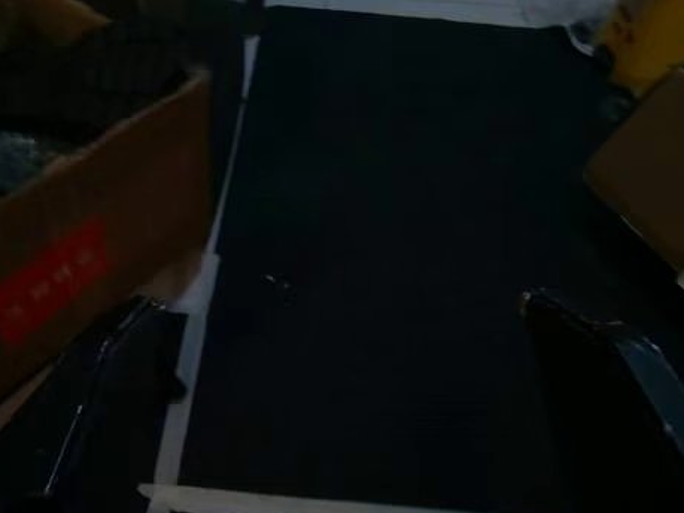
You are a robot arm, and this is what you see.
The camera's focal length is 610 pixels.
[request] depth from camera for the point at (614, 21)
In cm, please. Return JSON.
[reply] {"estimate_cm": 149.4}
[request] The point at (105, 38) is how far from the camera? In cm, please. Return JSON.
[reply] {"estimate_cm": 45.9}
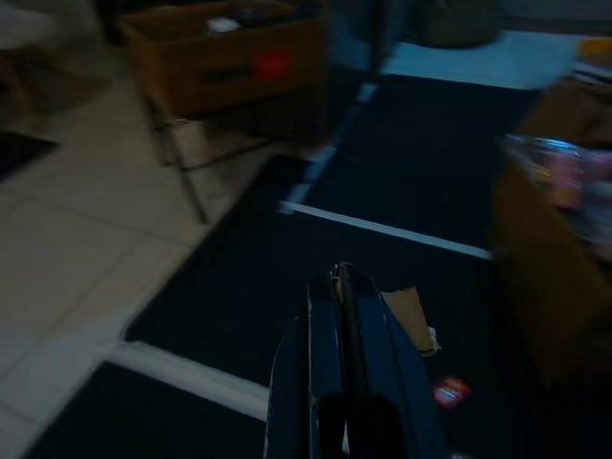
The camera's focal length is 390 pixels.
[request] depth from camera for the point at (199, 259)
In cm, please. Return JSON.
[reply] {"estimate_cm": 119.4}
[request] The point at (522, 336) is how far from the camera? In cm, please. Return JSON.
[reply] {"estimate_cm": 92.9}
